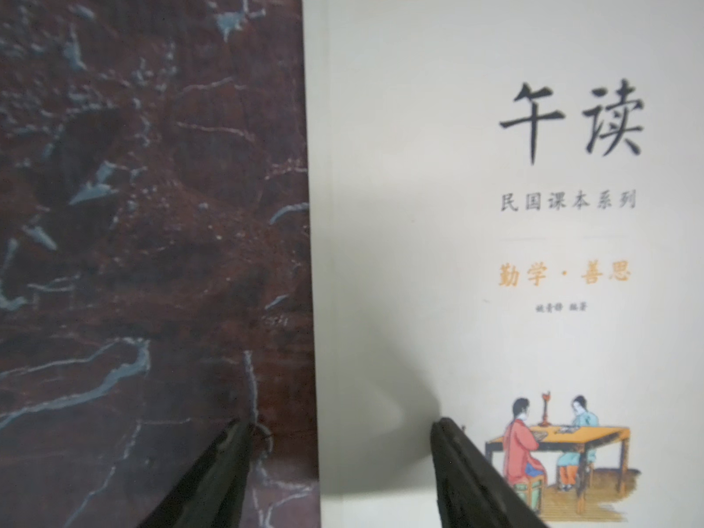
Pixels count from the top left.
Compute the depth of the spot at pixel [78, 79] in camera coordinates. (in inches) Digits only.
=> 3.3
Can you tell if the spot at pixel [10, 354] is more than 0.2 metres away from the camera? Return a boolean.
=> False
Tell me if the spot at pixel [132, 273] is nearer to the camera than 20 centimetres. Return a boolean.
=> True
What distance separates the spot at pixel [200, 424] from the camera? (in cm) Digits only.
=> 9.5
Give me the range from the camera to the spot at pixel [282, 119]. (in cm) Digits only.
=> 8.9
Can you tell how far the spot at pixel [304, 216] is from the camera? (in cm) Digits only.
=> 9.3
